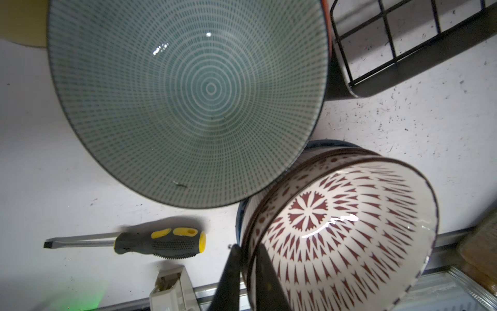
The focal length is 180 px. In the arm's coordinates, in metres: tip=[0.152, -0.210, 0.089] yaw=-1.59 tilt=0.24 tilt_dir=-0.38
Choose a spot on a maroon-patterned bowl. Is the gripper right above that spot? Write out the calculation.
Maroon-patterned bowl: at (336, 228)
Spot straight below the gripper: (245, 252)
Offset right in the image ≈ 0.080 m
Offset up in the image ≈ -0.023 m (as if seen from straight overhead; perspective puts the point's pixel above the landing spot)
Image right, in the arm's axes = (cos(yaw), sin(yaw)) = (cos(-1.59), sin(-1.59)) = (-0.019, -1.000)
Image up, in the arm's axes = (-sin(yaw), cos(yaw)) = (1.000, -0.019)
Move = offset right × image right + offset up × image up = 0.080 × (-0.019, -1.000) + (-0.023) × (1.000, -0.019) = (-0.025, -0.080) m
Target = tip + move = (0.152, -0.210) + (-0.025, -0.080) = (0.127, -0.290) m
Length of the move = √((-0.025)² + (-0.080)²) = 0.084 m
Lined up (within 0.02 m)? 0.084 ≥ 0.02, so no
